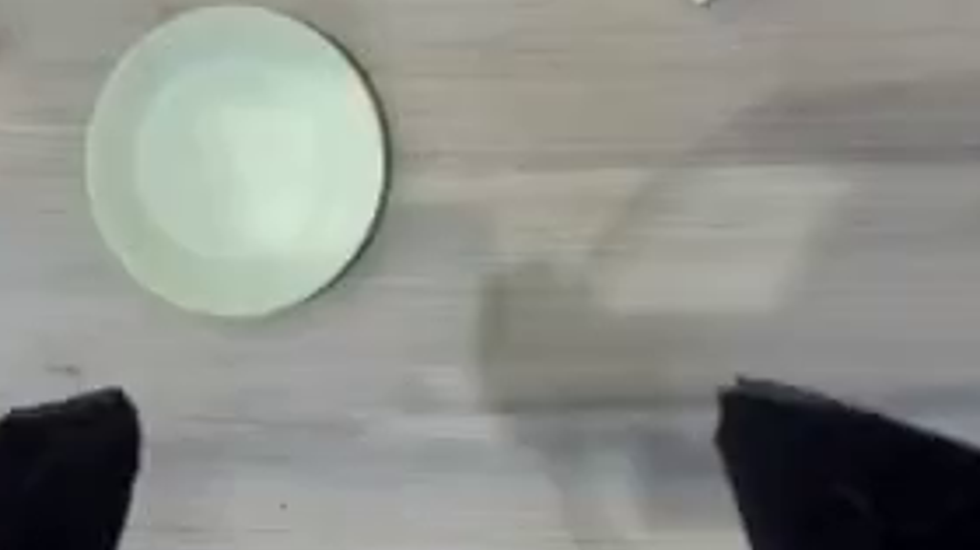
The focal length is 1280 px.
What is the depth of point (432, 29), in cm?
46.5
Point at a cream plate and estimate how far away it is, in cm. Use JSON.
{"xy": [236, 162], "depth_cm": 48.1}
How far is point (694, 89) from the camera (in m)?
0.451
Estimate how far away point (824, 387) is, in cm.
45.2
